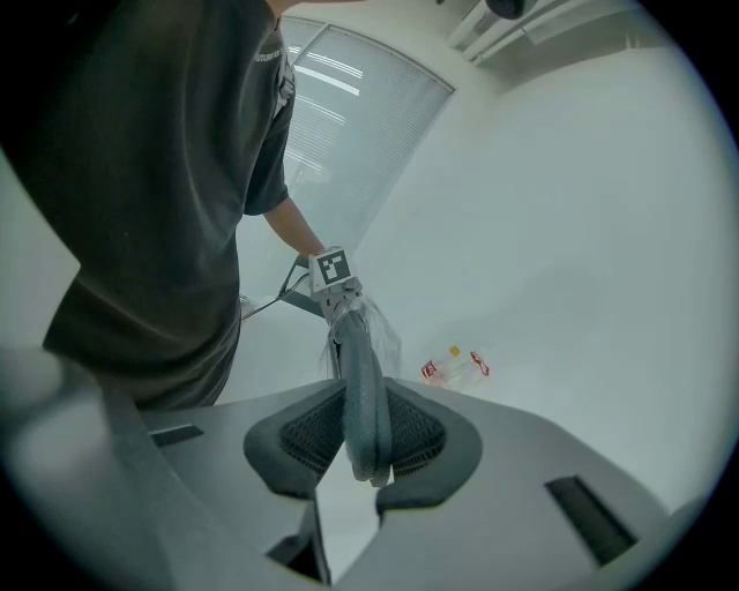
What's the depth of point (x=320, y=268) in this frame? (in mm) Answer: about 299 millimetres
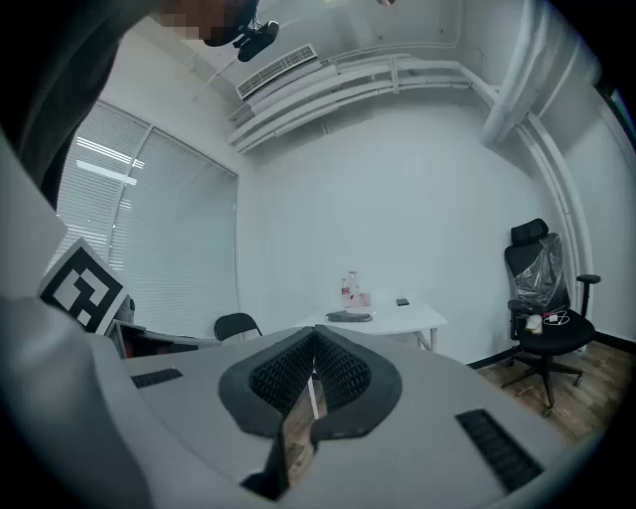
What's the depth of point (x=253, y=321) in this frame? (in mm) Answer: about 1348 millimetres
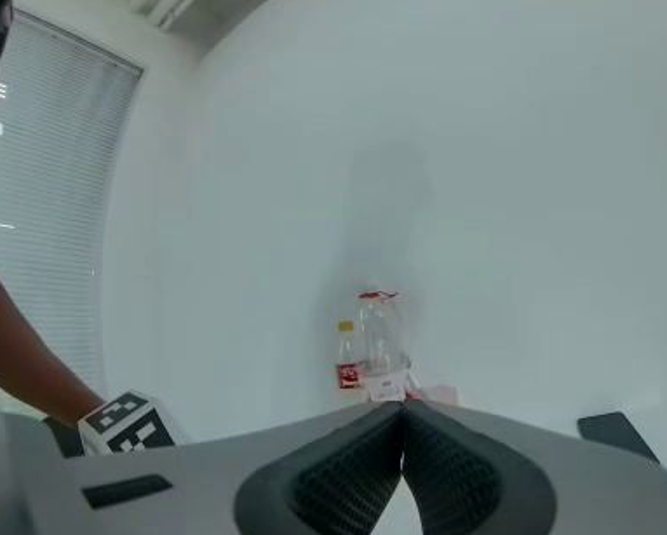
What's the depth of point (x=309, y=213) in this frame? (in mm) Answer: about 607 millimetres
